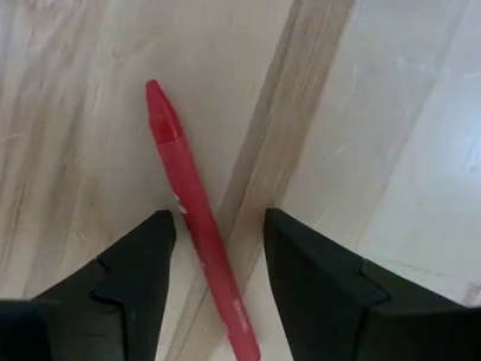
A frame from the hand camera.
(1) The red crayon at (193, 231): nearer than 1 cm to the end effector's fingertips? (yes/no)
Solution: no
